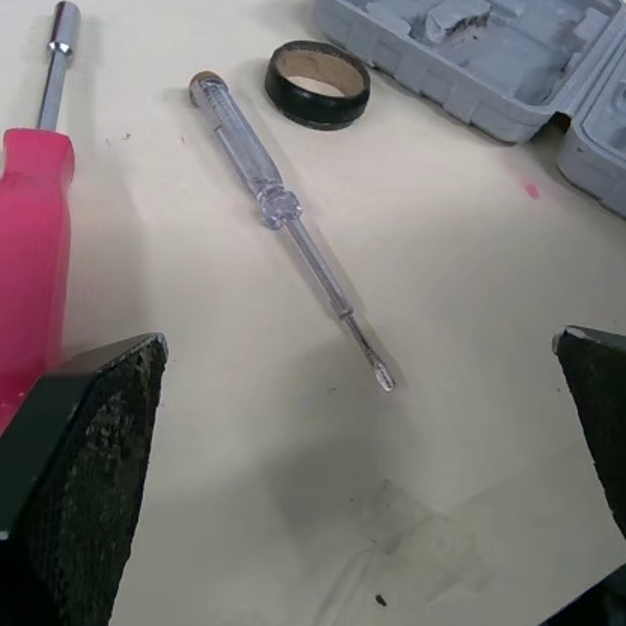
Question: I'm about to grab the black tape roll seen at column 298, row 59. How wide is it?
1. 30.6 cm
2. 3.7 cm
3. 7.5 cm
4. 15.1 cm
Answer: 2

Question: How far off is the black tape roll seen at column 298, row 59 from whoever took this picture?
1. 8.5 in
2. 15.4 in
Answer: 1

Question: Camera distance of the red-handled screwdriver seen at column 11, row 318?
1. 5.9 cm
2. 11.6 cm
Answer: 2

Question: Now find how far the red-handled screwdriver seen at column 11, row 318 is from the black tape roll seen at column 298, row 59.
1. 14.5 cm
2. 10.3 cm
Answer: 1

